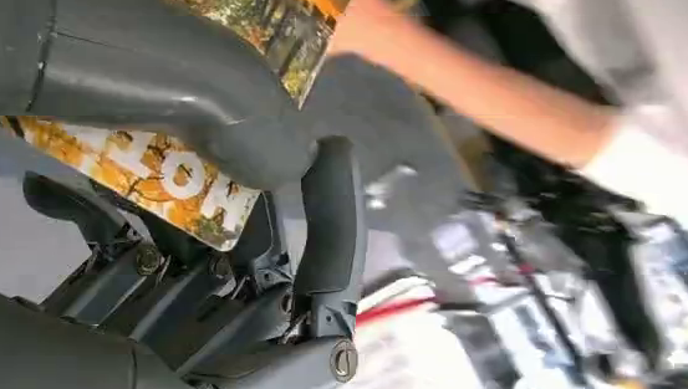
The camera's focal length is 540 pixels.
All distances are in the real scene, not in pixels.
Input: Distance, pixel (640, 328) to pixel (388, 82)? A rough figure will do.
Output: About 4 ft.
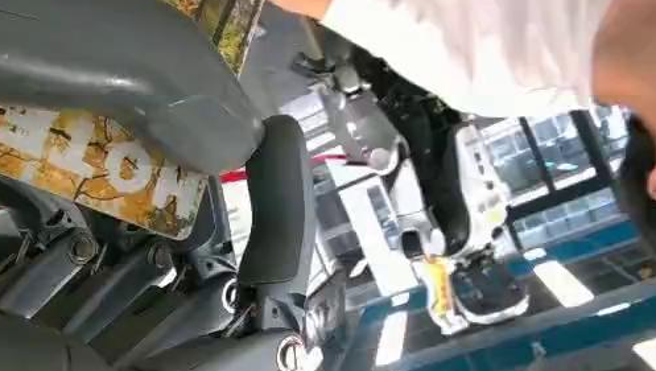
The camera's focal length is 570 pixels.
Input: Distance, pixel (437, 111) to pixel (358, 101)? A rough figure will do.
Output: About 1 ft.
